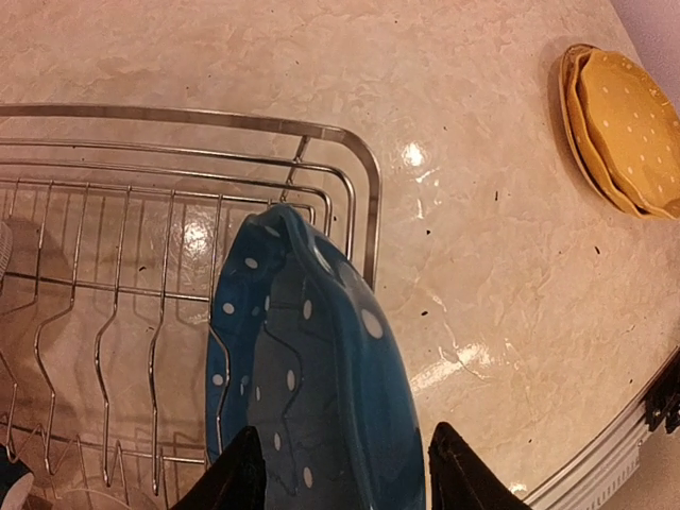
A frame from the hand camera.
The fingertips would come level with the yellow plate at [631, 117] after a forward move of 26.6 cm.
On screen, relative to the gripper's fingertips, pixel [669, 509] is lower.
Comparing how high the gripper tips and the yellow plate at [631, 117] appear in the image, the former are lower.
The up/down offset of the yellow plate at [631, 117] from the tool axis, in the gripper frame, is 8.9 cm up.
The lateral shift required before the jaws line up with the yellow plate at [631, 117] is 30.7 cm to the right.
